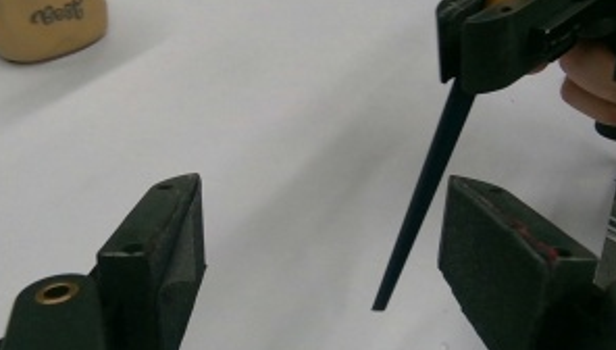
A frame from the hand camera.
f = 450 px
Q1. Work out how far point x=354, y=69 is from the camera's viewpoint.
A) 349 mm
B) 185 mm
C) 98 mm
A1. A)

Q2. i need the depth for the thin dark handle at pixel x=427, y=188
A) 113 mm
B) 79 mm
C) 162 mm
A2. C)

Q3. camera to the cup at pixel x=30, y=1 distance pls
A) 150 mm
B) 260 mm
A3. B)

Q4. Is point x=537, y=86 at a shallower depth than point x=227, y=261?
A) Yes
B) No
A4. B)

